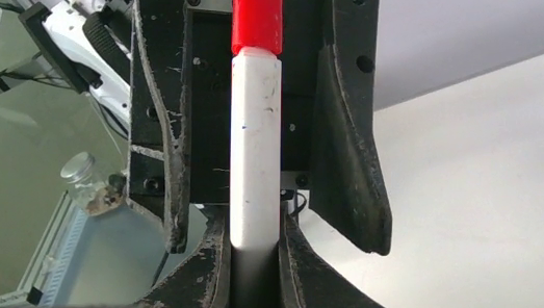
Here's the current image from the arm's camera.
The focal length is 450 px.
**Question:** What's the distance to pixel (11, 214) from the camera position?
**Answer:** ~150.4 centimeters.

**Question:** i need the depth for pixel (277, 170)
**Answer:** ~10.7 centimeters.

**Question:** How far is pixel (291, 273) from me, looking through this camera?
**Answer:** ~9.3 centimeters.

**Question:** At what distance from the camera does pixel (162, 180) appear?
**Answer:** ~18.1 centimeters.

